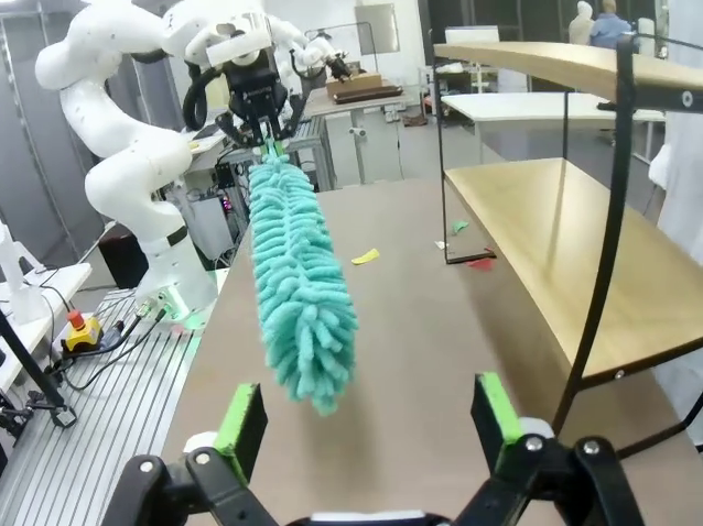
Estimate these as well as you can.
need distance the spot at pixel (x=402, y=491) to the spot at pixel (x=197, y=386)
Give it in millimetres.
approx. 303 millimetres

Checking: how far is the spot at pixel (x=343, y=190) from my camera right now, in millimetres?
approx. 981 millimetres

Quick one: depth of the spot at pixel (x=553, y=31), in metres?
approx. 5.097 metres

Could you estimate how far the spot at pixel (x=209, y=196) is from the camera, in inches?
approx. 92.8 inches

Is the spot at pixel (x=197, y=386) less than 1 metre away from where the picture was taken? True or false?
true

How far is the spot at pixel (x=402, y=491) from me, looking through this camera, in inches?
approx. 12.9 inches

